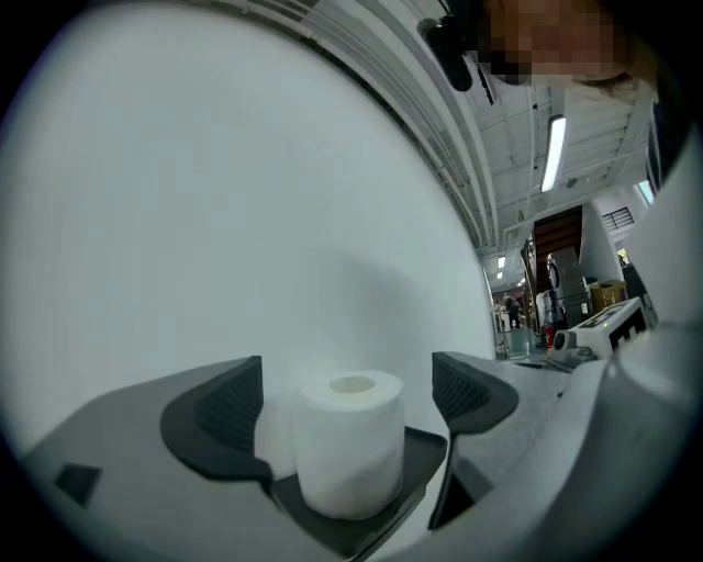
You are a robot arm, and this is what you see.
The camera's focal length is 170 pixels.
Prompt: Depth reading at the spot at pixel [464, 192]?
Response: 1.55 metres

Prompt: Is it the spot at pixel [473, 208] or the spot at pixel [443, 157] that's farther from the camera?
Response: the spot at pixel [473, 208]

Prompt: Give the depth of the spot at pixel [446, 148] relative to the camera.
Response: 1.07 metres

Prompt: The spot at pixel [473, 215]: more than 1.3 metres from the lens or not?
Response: yes

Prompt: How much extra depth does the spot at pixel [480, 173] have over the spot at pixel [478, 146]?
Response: 0.33 metres

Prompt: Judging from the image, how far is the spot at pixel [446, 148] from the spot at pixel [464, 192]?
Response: 0.69 metres

